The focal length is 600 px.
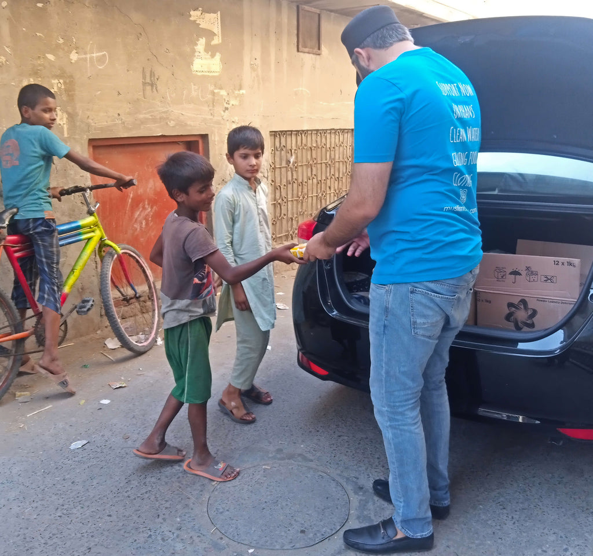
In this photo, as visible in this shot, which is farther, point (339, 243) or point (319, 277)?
point (319, 277)

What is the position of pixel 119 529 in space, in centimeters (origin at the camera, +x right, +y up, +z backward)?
(-76, -107, -256)

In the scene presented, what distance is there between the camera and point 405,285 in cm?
215

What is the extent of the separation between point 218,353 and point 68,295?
1.15m

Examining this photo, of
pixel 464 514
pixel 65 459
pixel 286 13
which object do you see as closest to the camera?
pixel 464 514

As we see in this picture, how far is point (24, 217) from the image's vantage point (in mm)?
3814

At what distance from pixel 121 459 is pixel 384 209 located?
1.95m

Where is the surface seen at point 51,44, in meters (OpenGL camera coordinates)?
(-1.77, 1.69, -4.31)

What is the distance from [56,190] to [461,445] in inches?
123

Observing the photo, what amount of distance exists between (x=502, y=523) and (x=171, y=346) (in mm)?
1684

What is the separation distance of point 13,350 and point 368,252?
7.62ft

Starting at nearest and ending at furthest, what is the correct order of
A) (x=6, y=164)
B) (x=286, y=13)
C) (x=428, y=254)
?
(x=428, y=254) < (x=6, y=164) < (x=286, y=13)

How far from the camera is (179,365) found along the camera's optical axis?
2918 mm

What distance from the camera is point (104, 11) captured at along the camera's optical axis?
15.2 feet

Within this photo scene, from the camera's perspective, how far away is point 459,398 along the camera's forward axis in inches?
103

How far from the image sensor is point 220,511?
2656 mm

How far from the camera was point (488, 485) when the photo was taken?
9.32ft

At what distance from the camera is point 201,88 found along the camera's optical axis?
5.64 meters

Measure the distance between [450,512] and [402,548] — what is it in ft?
1.24

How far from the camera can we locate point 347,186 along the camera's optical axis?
27.6 ft

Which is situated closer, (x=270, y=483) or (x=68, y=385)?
(x=270, y=483)

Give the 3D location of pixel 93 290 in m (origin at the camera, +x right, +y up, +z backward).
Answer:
(-1.66, -0.10, -4.90)

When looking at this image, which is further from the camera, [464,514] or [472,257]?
[464,514]
